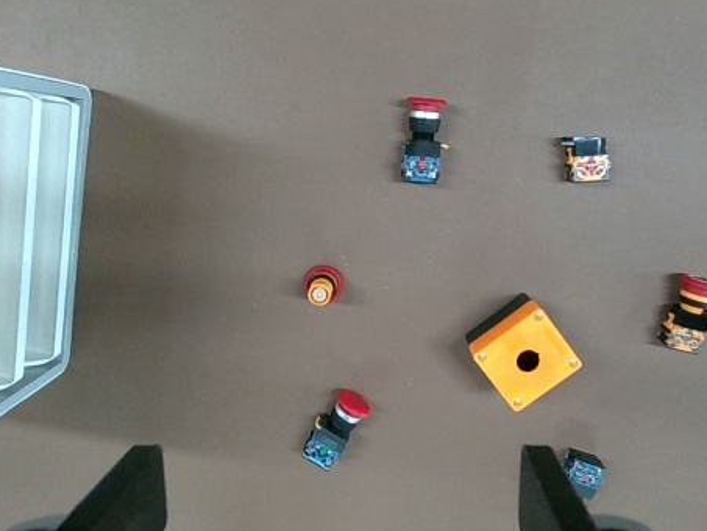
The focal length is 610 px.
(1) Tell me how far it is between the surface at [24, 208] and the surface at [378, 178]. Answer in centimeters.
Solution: 31.1 centimeters.
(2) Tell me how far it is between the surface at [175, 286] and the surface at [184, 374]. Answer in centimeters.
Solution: 9.3 centimeters.
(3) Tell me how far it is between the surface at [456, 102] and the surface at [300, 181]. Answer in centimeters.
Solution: 16.9 centimeters.
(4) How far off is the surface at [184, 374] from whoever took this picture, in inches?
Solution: 25.1 inches.
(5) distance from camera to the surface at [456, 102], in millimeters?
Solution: 573 millimeters.
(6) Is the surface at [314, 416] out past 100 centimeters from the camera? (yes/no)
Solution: No.
